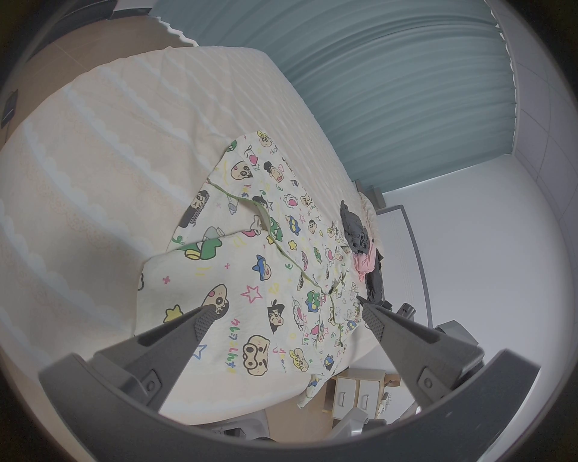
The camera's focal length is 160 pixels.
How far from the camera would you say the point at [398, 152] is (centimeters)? The depth is 138.9 centimeters.
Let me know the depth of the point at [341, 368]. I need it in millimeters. Its depth is about 377 millimeters.
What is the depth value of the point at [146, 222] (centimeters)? Its depth is about 13.0 centimeters.
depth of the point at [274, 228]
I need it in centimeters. The depth is 28.6 centimeters.
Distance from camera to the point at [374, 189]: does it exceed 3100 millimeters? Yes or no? no
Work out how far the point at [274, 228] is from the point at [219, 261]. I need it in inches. The distance is about 5.0 inches.
